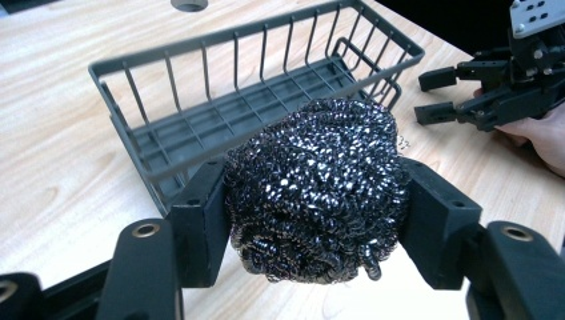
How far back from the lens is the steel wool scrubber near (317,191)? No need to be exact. 7 cm
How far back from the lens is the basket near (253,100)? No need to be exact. 27 cm
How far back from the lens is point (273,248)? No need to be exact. 8 cm
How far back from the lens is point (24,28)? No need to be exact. 32 cm
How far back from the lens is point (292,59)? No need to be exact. 36 cm
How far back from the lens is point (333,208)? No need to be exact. 7 cm
